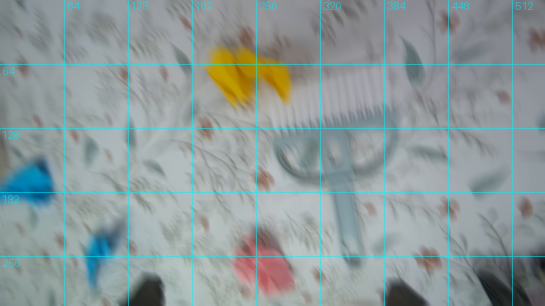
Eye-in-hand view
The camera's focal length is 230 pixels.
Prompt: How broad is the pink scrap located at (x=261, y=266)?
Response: The pink scrap located at (x=261, y=266) is approximately 6.0 cm in width.

